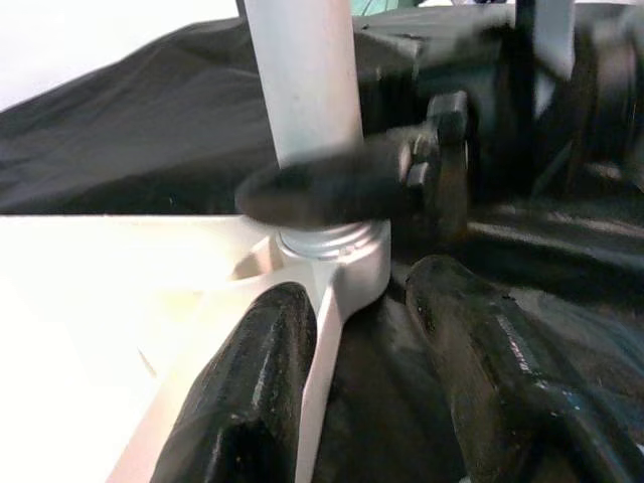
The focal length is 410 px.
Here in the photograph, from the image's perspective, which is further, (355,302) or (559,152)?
(355,302)

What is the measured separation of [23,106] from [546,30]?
558 mm

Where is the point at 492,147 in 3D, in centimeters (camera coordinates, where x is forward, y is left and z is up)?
(11.7, -4.8, 2.6)

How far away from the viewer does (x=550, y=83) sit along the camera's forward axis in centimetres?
10.7

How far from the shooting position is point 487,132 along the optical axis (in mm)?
116

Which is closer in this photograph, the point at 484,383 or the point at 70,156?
the point at 484,383

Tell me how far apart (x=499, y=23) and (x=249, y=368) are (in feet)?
0.374

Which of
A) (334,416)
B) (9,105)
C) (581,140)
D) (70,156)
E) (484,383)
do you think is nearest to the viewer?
(484,383)

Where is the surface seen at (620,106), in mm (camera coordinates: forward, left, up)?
(110, -80, 36)

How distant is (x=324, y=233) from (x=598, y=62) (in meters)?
0.096

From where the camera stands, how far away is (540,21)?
10.4 centimetres

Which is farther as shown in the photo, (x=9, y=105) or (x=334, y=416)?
(x=9, y=105)

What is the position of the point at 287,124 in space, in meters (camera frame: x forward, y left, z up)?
(0.138, 0.013, 0.039)

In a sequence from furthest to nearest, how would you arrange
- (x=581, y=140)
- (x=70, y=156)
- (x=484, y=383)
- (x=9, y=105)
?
(x=9, y=105)
(x=70, y=156)
(x=581, y=140)
(x=484, y=383)

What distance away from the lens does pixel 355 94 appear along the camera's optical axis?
13.4cm

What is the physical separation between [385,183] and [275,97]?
0.164ft

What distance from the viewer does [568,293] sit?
17.6cm

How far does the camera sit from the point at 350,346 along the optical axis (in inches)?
6.55

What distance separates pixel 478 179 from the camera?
4.83 inches

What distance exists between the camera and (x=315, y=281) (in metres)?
0.155

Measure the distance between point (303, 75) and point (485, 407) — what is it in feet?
0.343

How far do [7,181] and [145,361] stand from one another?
0.831 ft

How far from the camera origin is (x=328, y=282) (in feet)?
0.500
